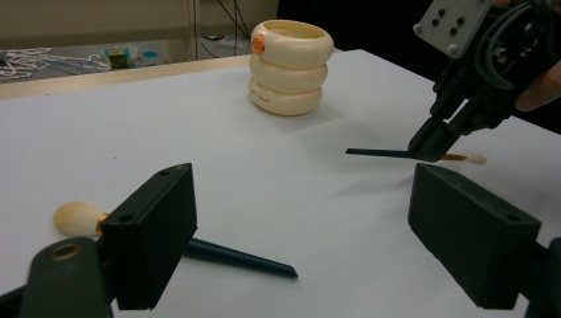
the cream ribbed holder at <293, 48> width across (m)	0.095
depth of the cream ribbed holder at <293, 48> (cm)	31.8
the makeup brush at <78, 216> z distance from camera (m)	0.204
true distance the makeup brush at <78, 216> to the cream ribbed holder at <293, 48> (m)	0.256
